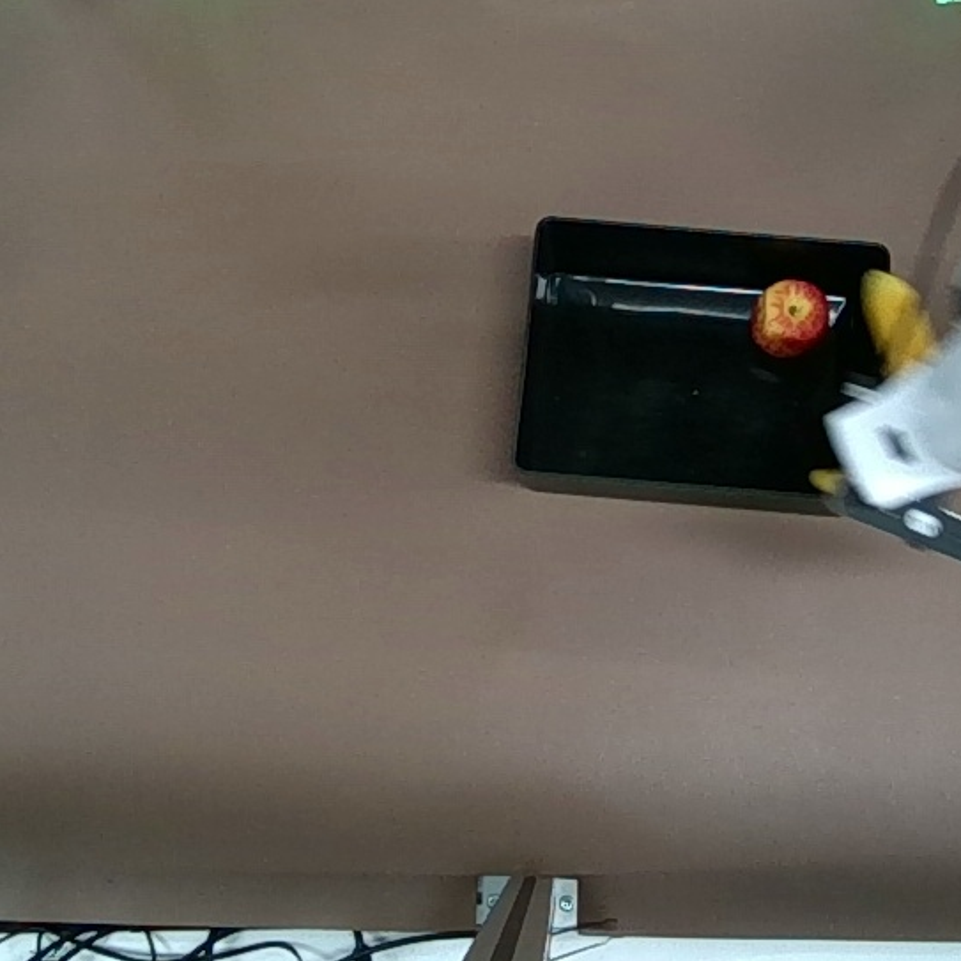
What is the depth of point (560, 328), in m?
1.12
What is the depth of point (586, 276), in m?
1.15
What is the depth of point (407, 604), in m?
1.04
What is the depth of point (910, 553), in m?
1.06
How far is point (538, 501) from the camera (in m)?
1.07
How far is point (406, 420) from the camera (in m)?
1.10
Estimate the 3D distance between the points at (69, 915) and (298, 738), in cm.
22.7
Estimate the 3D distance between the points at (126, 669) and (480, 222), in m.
0.54
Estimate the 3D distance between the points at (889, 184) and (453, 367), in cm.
48.4
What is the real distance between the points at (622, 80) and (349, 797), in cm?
75.2
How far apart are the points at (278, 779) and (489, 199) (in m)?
0.59
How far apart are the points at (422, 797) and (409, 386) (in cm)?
37.3
